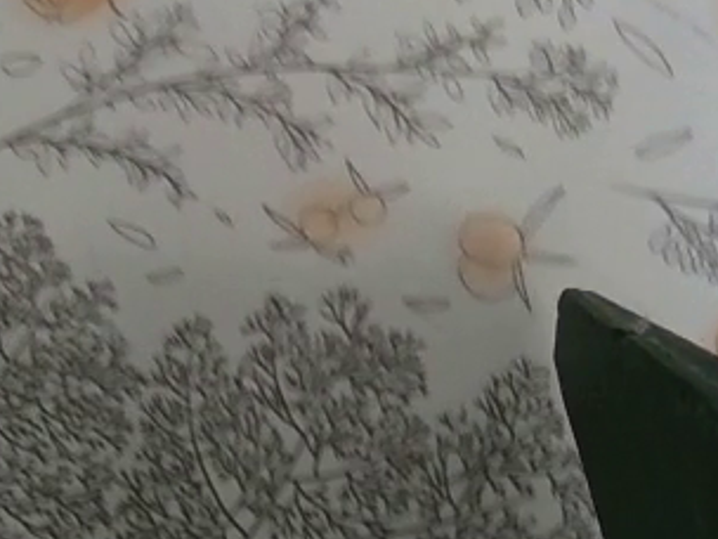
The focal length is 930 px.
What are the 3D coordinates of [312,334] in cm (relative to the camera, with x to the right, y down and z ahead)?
(-0.8, 1.1, 16.3)

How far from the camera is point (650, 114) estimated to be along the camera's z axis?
0.174m

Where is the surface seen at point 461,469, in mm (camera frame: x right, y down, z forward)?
(17, 33, 162)

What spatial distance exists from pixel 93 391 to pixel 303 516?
4.1 cm

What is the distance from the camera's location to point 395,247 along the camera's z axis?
16.6 centimetres

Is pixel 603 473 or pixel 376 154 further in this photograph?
pixel 376 154

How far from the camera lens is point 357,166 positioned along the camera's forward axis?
0.550 ft

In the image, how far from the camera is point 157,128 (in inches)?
6.51

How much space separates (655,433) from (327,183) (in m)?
0.075

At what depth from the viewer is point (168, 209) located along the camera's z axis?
163 mm

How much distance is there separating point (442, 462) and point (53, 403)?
0.067 metres

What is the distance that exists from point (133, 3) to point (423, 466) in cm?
9.9

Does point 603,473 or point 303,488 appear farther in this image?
point 303,488

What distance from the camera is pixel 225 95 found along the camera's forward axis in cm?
16.7

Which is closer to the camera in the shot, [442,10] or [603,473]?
[603,473]

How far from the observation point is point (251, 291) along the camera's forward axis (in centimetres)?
16.3

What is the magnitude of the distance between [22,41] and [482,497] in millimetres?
116

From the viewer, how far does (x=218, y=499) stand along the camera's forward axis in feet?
0.516

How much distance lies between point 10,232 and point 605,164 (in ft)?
0.355

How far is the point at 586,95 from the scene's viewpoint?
174 mm

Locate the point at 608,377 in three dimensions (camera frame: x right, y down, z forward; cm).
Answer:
(3.3, 1.4, 12.9)
